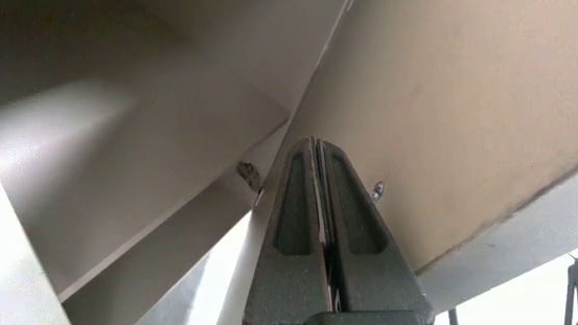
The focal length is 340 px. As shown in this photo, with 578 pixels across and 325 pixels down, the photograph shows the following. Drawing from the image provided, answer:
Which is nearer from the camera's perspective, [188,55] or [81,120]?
[81,120]

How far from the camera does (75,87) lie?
0.406 meters

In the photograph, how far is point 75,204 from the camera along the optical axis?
31.7 cm

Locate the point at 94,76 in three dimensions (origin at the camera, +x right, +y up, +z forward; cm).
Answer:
(-24.5, 10.8, 42.5)

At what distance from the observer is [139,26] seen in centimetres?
51.7

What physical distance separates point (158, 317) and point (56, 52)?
473 mm

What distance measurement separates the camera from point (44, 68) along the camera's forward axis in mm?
408

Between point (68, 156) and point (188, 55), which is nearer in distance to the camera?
point (68, 156)

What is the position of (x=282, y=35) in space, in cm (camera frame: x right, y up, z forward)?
(-0.8, 16.9, 44.9)

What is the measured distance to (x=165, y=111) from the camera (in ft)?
1.408

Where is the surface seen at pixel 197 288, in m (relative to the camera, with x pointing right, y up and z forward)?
(-0.185, -0.255, 0.675)

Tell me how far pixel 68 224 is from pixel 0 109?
0.161 metres

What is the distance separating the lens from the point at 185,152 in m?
0.400

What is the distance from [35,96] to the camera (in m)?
0.379

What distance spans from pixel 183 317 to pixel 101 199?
407mm

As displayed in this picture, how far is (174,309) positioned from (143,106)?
16.37 inches

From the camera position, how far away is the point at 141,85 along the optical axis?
0.443 metres

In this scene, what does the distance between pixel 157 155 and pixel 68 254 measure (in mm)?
136

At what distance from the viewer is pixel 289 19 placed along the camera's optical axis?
433mm

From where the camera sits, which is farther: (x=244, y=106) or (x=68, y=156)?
(x=244, y=106)

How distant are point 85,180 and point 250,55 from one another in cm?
27.6
